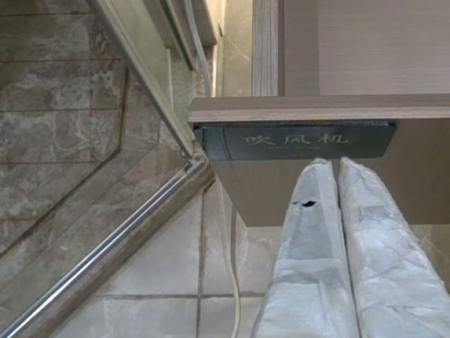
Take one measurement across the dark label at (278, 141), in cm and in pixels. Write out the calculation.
Real size ≈ 8.3 cm
Opposite edges: (203, 143), (392, 138)
Size in pixels = √((392 - 203)² + (143 - 138)²) = 189 px
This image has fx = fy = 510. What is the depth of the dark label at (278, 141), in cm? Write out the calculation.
Depth = focal length · real size / size in pixels = 510 · 8.3 / 189 = 22.4 cm
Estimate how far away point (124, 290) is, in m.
0.523
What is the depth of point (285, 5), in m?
0.386
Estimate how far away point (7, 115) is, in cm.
56.4
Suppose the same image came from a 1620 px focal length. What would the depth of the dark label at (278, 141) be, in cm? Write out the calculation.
Depth = focal length · real size / size in pixels = 1620 · 8.3 / 189 = 71.1 cm
